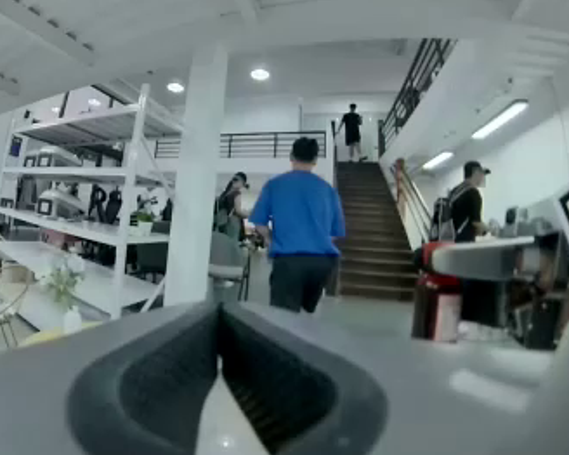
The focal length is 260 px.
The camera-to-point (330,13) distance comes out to 1.66 m.
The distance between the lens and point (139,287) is 1.80 m.
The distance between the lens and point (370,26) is 1.66 m.
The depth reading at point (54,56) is 1.84 m.
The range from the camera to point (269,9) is 1.70 m.
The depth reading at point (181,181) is 1.76 m.
